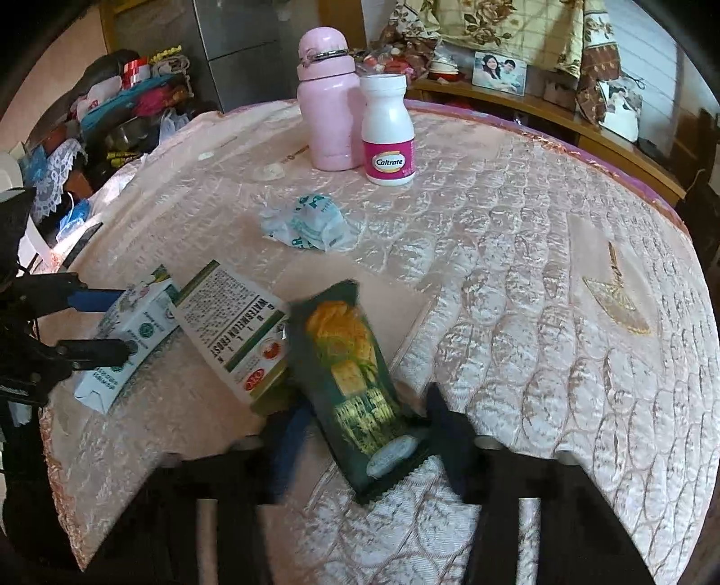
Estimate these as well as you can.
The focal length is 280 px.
How much distance separates the camera from the white Caltrate bottle at (x=388, y=130)? Give it in centimetres. Return JSON.
Answer: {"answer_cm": 19.7}
From where this photo was taken, how far away is the crumpled plastic wrapper at (x=311, y=220)? Give it in centimetres. Return JSON.
Answer: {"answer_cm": 17.4}
Distance from camera: which is greater, the point at (x=304, y=168) or the pink flask at (x=329, y=103)? Return JSON.
Answer: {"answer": "point at (x=304, y=168)"}
What's the distance from my viewpoint to the dark green snack packet at (x=356, y=383)? Give it in centimetres. Return JSON.
Answer: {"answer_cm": 9.8}
Estimate the camera's range to the point at (x=153, y=451). Give it in centimetres. Return JSON.
Answer: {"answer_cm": 12.2}
Estimate the distance between the camera and the point at (x=529, y=321). Give it in centimetres. Return JSON.
Answer: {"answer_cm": 14.8}
